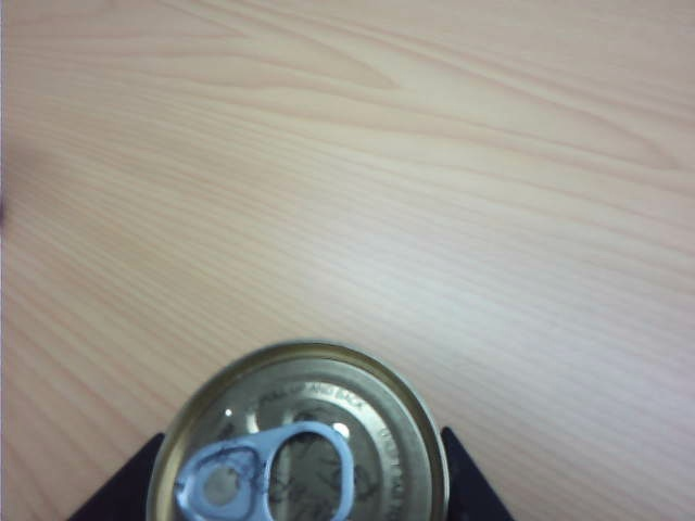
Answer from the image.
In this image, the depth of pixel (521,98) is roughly 207 mm.
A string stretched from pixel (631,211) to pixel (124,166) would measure 196 mm.
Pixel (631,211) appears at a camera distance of 168 mm.
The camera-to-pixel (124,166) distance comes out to 208 mm.
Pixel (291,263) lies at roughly 170 mm from the camera.
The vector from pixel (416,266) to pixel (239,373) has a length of 81 mm.
